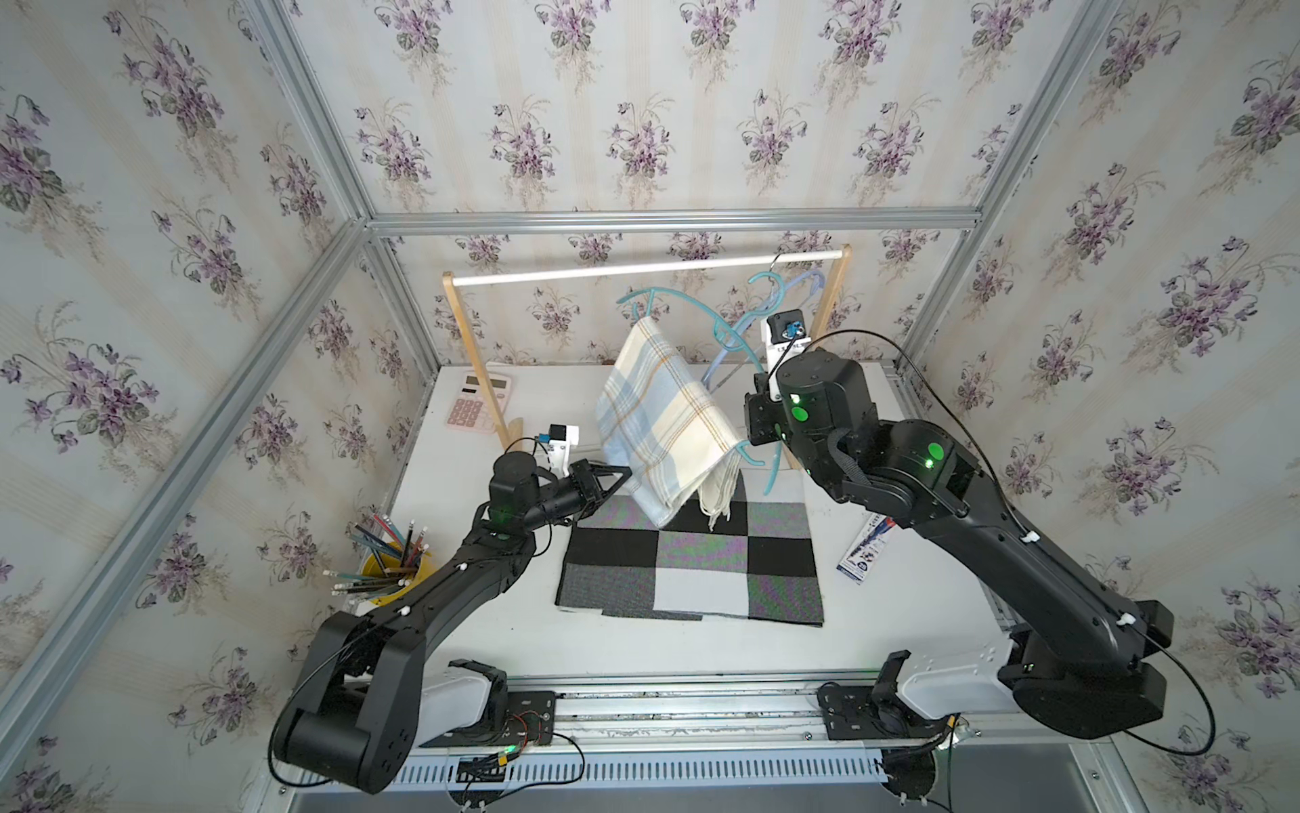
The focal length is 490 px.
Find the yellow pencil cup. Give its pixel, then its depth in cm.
(378, 558), 80.2 cm
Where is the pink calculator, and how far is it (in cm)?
(469, 410), 111.7 cm
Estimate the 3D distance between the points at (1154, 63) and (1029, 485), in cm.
64.8
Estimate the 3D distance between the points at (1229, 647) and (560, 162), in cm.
118.0
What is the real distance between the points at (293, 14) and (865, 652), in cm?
132.9
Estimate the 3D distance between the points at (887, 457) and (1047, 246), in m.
0.729
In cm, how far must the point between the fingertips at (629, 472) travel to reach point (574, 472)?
11.0
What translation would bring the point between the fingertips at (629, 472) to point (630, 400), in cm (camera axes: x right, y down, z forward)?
0.2, -11.6, -1.5
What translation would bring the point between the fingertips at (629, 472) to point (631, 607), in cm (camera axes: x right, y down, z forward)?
0.1, 23.7, 4.8
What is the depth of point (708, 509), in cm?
78.6
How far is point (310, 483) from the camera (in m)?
0.841
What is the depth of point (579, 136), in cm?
87.7
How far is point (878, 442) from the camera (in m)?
0.458
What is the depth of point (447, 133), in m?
0.865
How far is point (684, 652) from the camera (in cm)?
83.1
